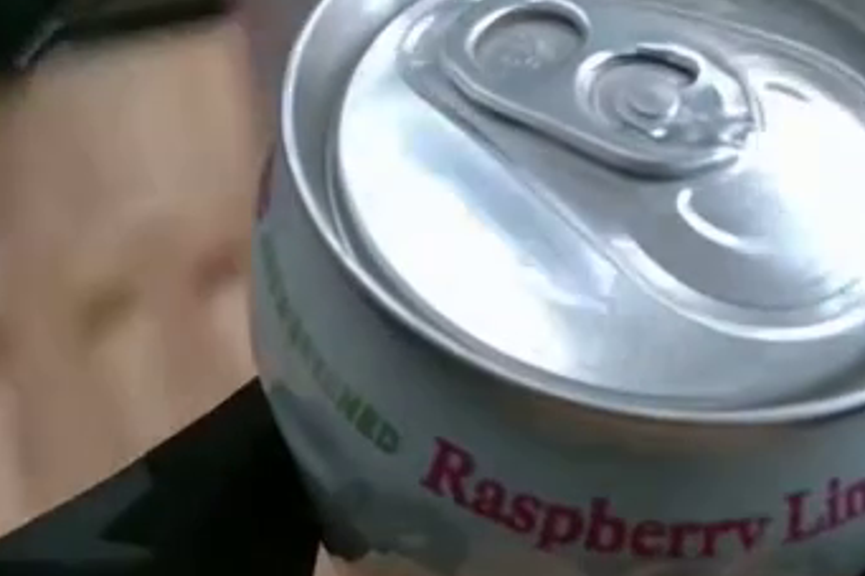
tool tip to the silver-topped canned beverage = 5.4 cm.
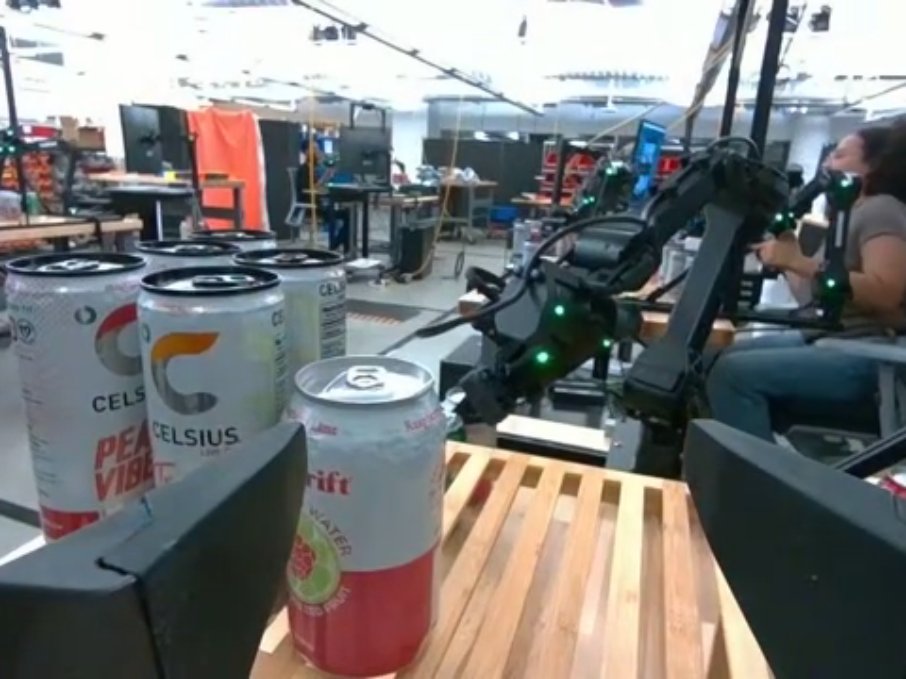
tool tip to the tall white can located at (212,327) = 15.0 cm.
